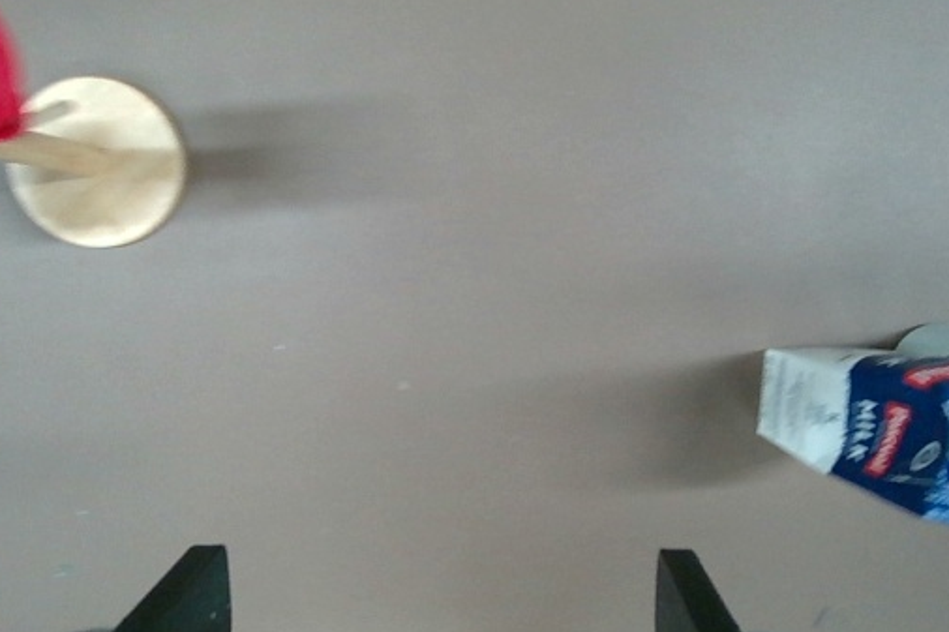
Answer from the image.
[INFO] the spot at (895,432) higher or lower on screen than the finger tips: higher
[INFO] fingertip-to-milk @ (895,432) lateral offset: right: 0.249 m
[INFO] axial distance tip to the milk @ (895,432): 0.259 m
